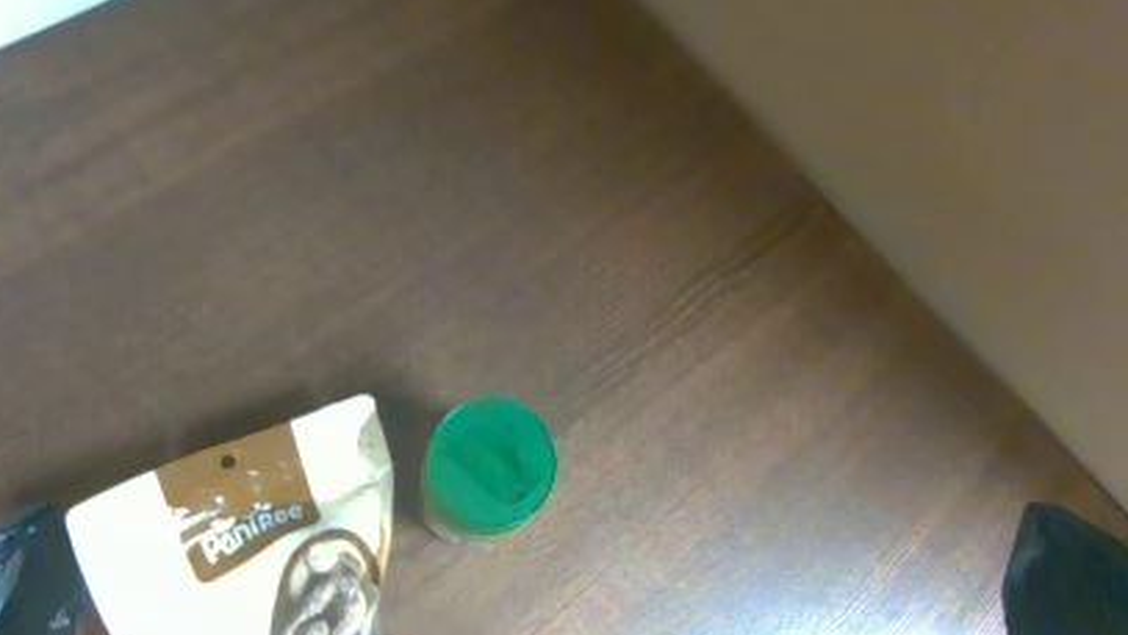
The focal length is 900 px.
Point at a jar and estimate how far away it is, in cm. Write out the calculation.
Location: (491, 467)
Edges: (490, 395), (490, 536)
Size in the image = 536 − 395 = 141 px
True size ≈ 6.9 cm
Distance = focal length × true size ÷ size in the image = 900 × 6.9 ÷ 141 = 44.0 cm
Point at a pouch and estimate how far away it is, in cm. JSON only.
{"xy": [270, 542], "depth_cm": 46.3}
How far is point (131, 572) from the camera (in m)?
0.435
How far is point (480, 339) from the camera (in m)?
0.565
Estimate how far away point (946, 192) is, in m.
0.581
